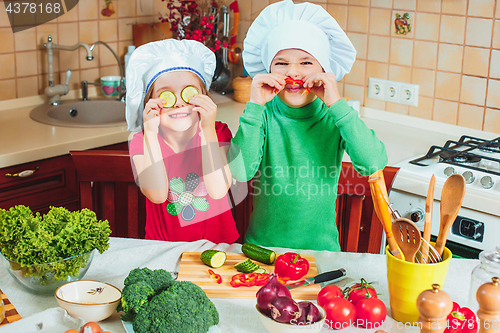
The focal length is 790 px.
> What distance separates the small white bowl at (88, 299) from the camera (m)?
About 1.60m
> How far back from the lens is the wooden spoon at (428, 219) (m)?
About 1.54m
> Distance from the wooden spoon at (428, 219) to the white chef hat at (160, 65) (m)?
About 0.75m
